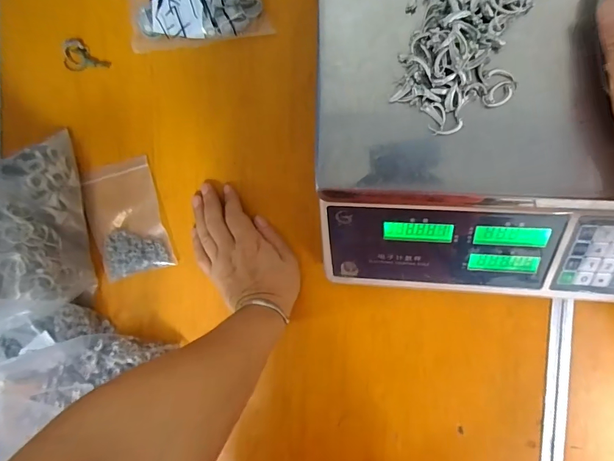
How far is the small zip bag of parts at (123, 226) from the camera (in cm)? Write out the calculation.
Endpoints: (110, 164), (141, 272)
Actual size: about 12.1 cm
Size in the image = sqrt((141 - 110)^2 + (272 - 164)^2) = 112 px
Focal length: about 380 px
Distance = focal length * actual size / size in the image = 380 * 12.1 / 112 = 41.1 cm
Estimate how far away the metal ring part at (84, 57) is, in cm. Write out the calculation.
Endpoints: (63, 62), (111, 62)
Actual size: about 5.1 cm
Size in the image = 111 - 63 = 48 px
Distance = focal length * actual size / size in the image = 380 * 5.1 / 48 = 40.4 cm
